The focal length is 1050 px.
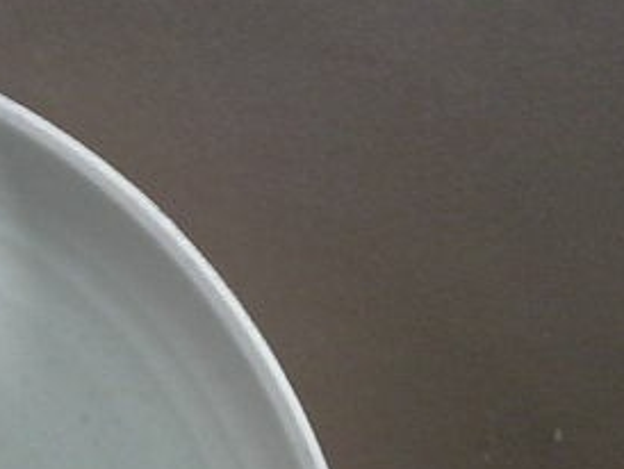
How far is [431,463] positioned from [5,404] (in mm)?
68

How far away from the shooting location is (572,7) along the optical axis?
0.543 ft

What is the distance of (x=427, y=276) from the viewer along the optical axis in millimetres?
169

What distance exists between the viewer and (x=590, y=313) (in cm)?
16.8

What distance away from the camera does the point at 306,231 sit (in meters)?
0.169

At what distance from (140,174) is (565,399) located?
76mm

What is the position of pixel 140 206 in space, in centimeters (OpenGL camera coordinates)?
(-2.5, 0.4, -15.1)

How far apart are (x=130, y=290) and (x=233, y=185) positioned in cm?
2.4

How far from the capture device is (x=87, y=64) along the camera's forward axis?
168 millimetres

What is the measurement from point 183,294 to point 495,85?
0.059 metres

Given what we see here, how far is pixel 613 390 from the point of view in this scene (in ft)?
0.554

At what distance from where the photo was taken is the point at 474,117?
167 mm

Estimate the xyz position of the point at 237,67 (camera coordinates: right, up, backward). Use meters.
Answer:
(-0.012, 0.027, -0.167)

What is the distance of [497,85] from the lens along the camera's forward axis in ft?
0.546

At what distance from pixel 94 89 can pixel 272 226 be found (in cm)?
3.6

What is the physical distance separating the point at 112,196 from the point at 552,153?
0.069 meters

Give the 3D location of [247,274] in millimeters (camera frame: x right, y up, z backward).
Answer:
(-10, -6, -169)

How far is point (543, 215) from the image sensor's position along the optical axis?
0.168 meters
